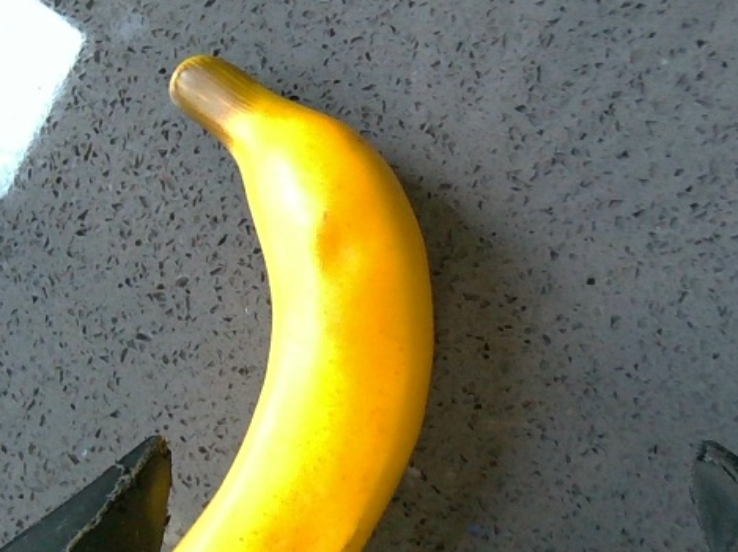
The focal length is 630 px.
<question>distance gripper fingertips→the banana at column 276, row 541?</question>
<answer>0.057m</answer>
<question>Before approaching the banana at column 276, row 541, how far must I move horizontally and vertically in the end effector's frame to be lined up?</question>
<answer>left 0.031m / down 0.043m</answer>
